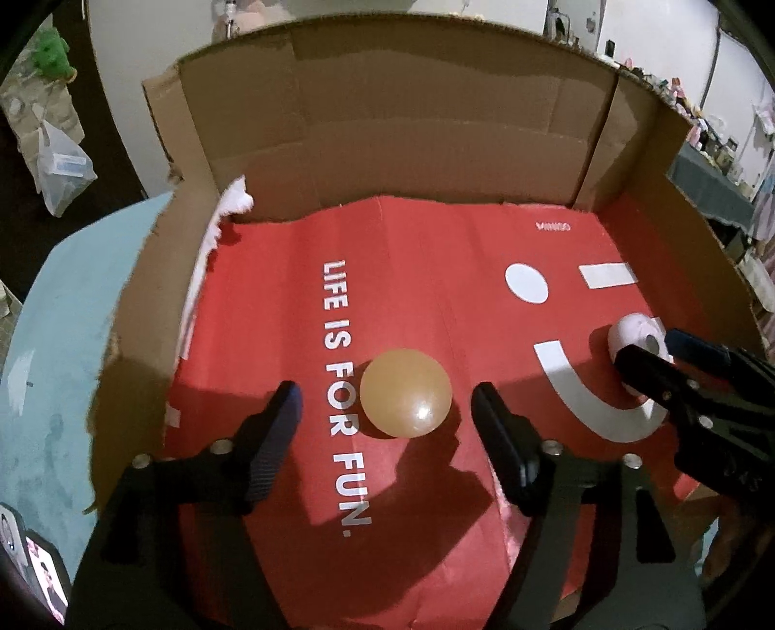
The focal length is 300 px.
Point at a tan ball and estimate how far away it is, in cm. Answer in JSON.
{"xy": [406, 393], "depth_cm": 11.6}
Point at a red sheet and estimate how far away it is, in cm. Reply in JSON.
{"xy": [436, 243], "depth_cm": 18.3}
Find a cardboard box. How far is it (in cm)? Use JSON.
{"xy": [388, 121], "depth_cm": 15.3}
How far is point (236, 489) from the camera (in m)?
0.060
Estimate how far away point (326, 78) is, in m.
0.125
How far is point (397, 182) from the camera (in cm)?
19.1
